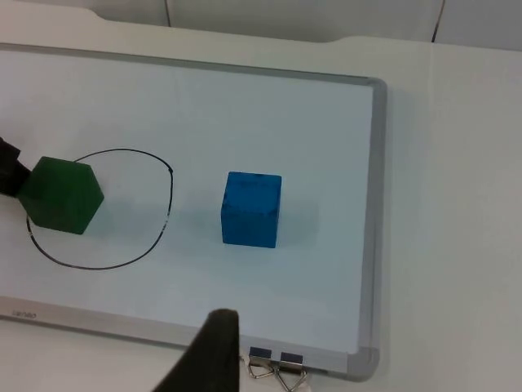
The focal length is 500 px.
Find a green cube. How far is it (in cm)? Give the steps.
Location: (62, 196)
Edge pixels: (42, 227), (81, 163)
Span in the image = sqrt((81 - 42)^2 + (227 - 163)^2) = 75 px
True span: about 7.3 cm
Distance = focal length * true span / span in the image = 500 * 7.3 / 75 = 48.7 cm
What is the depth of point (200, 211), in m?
0.50
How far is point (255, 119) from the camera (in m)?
0.59
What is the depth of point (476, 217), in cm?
49.8
